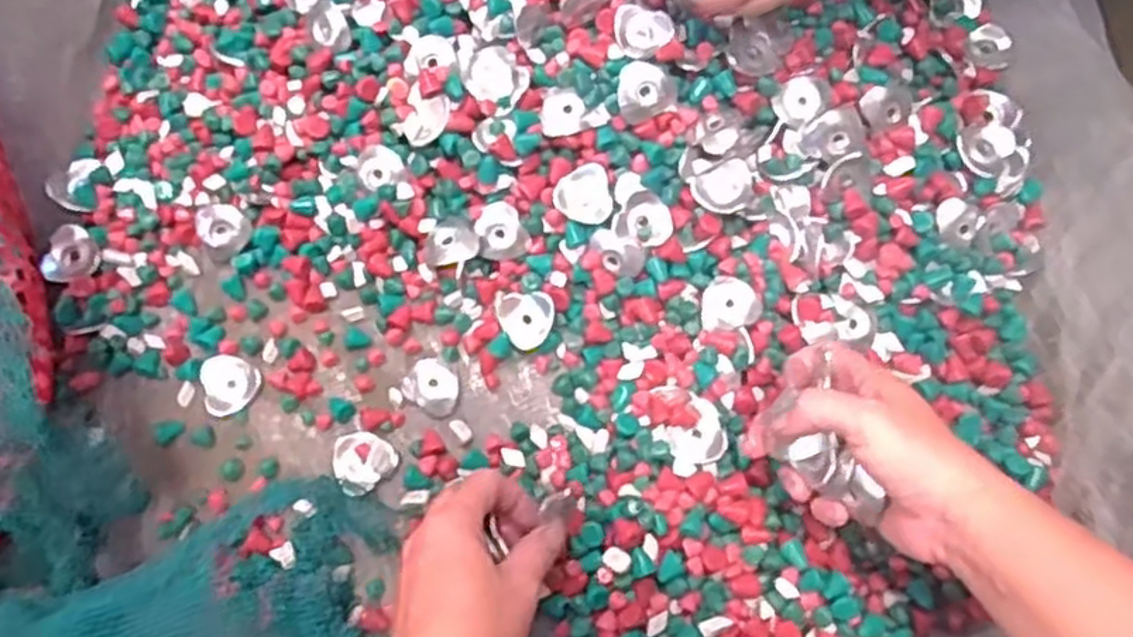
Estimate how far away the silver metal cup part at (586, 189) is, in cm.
54.4
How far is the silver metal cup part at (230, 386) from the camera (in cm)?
55.3
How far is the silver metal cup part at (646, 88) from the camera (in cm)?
55.0
